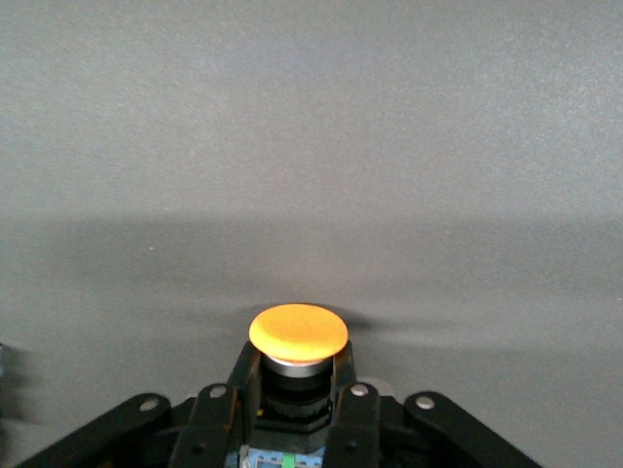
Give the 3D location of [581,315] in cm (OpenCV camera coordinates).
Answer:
(11.5, 3.4, 16.1)

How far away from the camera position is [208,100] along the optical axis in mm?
159

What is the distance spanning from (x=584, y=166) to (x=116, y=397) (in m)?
0.24

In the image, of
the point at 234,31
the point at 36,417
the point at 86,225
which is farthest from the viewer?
the point at 36,417

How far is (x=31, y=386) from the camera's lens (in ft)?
0.63

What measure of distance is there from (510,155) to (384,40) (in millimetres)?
69

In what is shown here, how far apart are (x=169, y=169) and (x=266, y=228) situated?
0.163 ft

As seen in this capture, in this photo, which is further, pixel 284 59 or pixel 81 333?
pixel 81 333

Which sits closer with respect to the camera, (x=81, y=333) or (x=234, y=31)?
(x=234, y=31)

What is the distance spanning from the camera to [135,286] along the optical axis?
0.18 meters

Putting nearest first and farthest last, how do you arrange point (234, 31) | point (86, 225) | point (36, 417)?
point (234, 31), point (86, 225), point (36, 417)

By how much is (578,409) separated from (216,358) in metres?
0.17

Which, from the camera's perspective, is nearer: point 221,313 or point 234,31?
point 234,31

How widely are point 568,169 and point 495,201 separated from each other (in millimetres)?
31

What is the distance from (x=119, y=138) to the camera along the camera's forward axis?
16.5cm

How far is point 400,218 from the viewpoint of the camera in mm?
160

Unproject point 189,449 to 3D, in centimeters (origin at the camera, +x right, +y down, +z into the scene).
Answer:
(-2.8, 4.9, 8.5)

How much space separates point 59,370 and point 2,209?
0.08 metres

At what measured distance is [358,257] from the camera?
165mm

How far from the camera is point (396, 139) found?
0.508 ft

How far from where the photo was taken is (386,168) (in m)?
0.16

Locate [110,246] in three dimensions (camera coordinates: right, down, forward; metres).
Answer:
(-0.094, 0.005, 0.174)

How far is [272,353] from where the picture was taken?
13.9 cm
